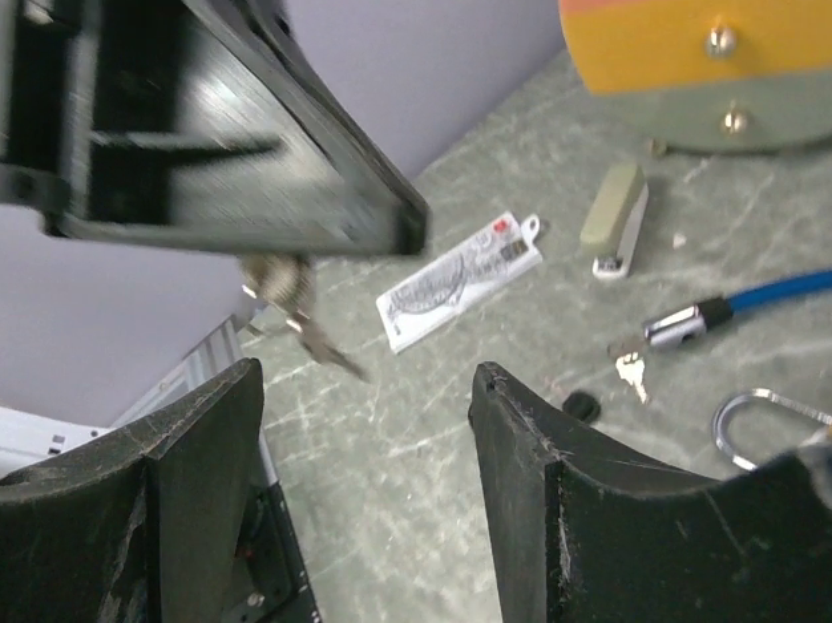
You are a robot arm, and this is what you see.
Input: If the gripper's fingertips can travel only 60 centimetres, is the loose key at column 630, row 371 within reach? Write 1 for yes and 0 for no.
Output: 1
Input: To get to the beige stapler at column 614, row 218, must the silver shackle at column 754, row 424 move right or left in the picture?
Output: left
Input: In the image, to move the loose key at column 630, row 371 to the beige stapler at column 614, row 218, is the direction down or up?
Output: up
